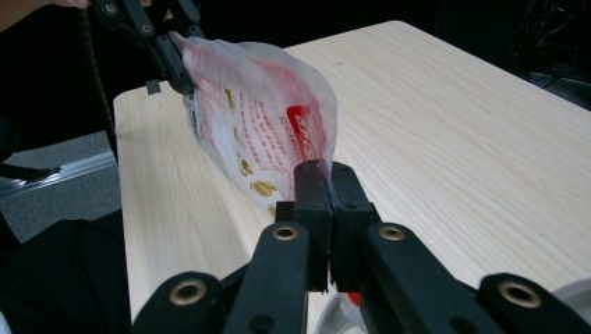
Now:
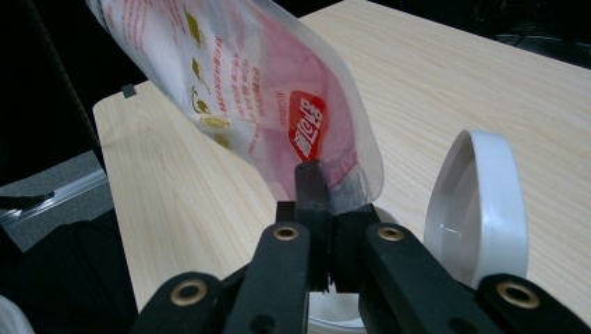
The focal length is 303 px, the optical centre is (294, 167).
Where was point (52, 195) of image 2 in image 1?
[58, 170]
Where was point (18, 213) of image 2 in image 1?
[22, 184]
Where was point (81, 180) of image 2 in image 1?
[89, 159]
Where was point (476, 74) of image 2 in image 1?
[528, 128]
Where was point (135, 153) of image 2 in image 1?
[152, 159]
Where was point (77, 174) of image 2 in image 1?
[85, 152]
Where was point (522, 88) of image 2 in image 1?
[581, 153]
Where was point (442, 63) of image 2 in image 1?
[491, 109]
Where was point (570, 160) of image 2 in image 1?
out of view
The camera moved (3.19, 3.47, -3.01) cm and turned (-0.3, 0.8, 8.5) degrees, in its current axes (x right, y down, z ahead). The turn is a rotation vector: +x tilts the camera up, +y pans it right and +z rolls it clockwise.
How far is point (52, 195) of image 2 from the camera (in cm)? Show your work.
In image 1: (58, 170)
Lens distortion: small
Without the rotation = (58, 170) rotated by (0.3, -0.8, -8.5) degrees = (54, 204)
Disparity in y = 204 - 195 = 9 px, too small to triangulate
Depth by eye: about 126.8 cm
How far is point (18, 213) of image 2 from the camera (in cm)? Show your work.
In image 1: (22, 184)
Lens distortion: small
Without the rotation = (22, 184) rotated by (0.3, -0.8, -8.5) degrees = (20, 223)
Disparity in y = 223 - 213 = 10 px
Pixels from centre = 223 - 167 = 56 px
Depth = (focal length * move down - pixels from centre * move ahead) / disparity = (303 * 3.47 - 56 * (-3.01)) / 10 = (1051.41 - (-168.56)) / 10 = 1219.97 / 10 = 122.0 cm
